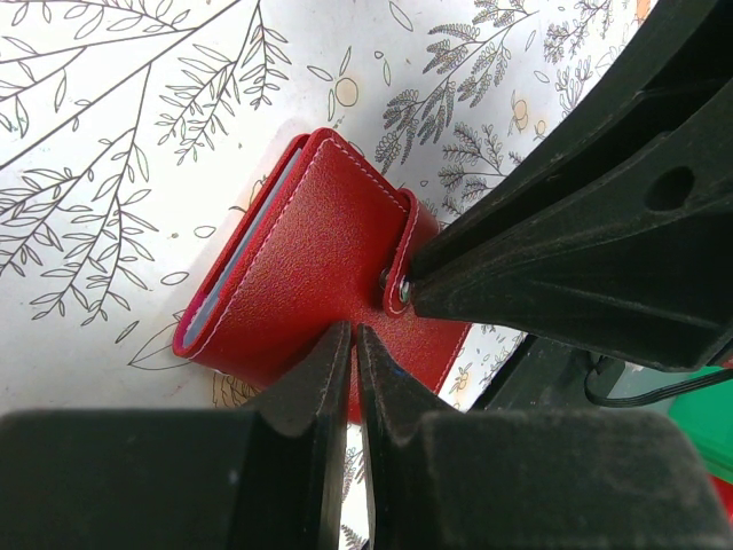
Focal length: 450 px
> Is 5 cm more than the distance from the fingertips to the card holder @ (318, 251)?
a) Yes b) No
a
